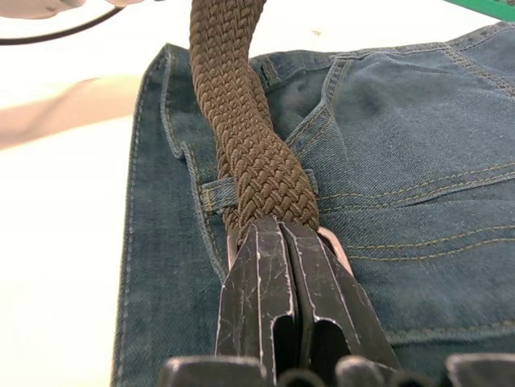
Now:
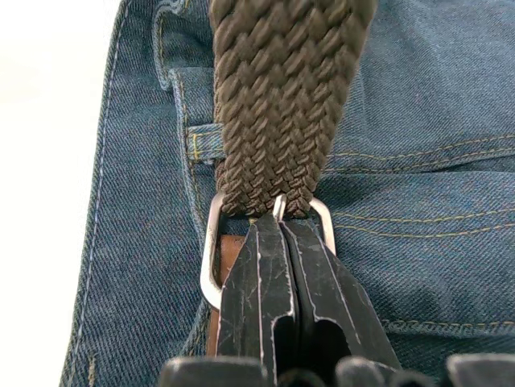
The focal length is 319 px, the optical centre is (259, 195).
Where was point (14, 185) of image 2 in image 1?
[51, 248]
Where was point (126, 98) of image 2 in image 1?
[148, 170]
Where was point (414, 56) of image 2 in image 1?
[383, 116]
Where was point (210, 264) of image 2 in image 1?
hidden
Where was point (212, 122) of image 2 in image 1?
[220, 177]
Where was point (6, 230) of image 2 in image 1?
[43, 288]
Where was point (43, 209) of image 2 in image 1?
[77, 267]
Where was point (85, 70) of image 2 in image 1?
[110, 150]
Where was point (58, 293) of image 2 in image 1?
[93, 340]
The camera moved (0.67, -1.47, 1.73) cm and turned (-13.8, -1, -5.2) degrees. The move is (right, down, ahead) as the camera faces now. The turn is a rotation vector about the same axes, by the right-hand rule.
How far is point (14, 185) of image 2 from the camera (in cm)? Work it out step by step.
Match in image 1: (51, 248)
Lens distortion: small
Corrected for the turn = (51, 248) rotated by (13.8, 1, 5.2) degrees = (59, 152)
Parallax in x = 59 − 14 = 45 px
Pixels from centre = 59 − 259 = -200 px
Depth = (focal length × move right − pixels from centre × move ahead) ÷ parallax = (319 × 0.67 − (-200) × 1.73) ÷ 45 = (213.73 − (-346)) ÷ 45 = 559.73 ÷ 45 = 12.4 cm
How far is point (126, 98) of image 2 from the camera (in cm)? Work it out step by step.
Match in image 1: (148, 170)
Lens distortion: small
Corrected for the turn = (148, 170) rotated by (13.8, 1, 5.2) degrees = (155, 80)
Parallax in x = 155 − 126 = 29 px
Pixels from centre = 155 − 259 = -104 px
Depth = (focal length × move right − pixels from centre × move ahead) ÷ parallax = (319 × 0.67 − (-104) × 1.73) ÷ 29 = (213.73 − (-179.92)) ÷ 29 = 393.65 ÷ 29 = 13.6 cm
